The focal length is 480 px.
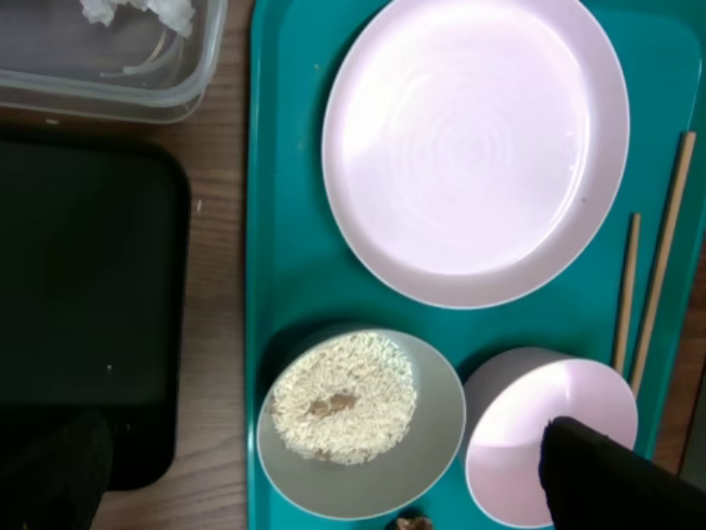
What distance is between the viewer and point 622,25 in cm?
29.7

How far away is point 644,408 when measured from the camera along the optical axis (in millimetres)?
365

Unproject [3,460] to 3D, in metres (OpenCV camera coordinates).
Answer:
(-0.052, 0.029, 0.067)

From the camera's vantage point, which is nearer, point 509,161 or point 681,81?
point 509,161

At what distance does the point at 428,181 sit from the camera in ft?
0.935

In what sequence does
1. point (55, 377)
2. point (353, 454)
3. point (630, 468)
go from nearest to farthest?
point (630, 468), point (55, 377), point (353, 454)

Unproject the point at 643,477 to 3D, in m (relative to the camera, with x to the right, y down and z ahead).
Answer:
(0.041, 0.030, 0.070)

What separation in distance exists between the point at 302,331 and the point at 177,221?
99 mm

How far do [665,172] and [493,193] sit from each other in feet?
0.425

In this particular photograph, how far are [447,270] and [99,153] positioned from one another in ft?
0.688

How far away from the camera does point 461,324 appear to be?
31.9 cm

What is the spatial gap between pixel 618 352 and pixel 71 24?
395 mm

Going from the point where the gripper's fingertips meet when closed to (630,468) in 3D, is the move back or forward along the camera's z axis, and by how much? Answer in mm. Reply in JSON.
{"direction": "back", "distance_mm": 22}

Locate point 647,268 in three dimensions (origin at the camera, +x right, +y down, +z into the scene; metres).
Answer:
(0.207, 0.003, 0.345)

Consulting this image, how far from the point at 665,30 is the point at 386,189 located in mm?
204

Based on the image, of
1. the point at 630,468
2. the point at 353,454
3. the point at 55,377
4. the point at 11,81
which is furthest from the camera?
the point at 353,454

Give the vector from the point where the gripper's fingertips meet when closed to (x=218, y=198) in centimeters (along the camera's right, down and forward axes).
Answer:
(-7.0, -7.2, 17.0)

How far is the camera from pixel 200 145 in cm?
25.5

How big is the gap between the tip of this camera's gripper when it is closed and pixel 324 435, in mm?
207

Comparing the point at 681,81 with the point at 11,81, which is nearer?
the point at 11,81

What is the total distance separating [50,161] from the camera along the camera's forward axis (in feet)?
0.780

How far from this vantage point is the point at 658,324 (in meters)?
0.351

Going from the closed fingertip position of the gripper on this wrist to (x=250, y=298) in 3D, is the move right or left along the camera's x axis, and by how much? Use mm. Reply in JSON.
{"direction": "left", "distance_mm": 52}

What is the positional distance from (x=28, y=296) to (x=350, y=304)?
0.181m

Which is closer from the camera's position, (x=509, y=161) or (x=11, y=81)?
(x=11, y=81)

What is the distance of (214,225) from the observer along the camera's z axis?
268 mm

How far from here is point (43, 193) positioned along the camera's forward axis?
0.788 ft
